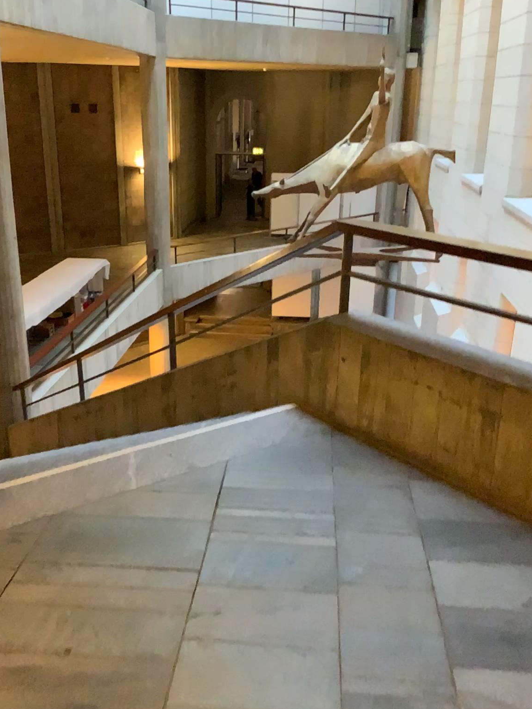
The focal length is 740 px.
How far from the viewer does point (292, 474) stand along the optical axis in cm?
309

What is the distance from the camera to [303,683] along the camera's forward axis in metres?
1.98

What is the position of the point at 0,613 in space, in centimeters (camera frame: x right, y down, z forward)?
(-80, 79, 222)

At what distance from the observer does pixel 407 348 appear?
3226 mm

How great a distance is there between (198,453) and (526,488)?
4.40 ft

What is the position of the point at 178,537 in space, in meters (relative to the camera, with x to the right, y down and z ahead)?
(-0.31, 0.65, 2.62)

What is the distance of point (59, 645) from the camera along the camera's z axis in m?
2.10

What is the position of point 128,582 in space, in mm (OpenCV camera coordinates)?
(-439, 732, 2370)

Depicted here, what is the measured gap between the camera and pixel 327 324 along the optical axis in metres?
3.62

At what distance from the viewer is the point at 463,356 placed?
3.01 metres

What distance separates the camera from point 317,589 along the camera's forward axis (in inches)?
92.8

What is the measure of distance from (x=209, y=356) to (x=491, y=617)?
9.04 feet

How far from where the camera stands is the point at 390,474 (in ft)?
10.2

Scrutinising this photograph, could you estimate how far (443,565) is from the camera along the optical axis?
2488mm

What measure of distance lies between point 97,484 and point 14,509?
0.34 meters

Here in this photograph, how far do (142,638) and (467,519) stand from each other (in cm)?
130

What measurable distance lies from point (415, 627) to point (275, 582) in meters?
0.45
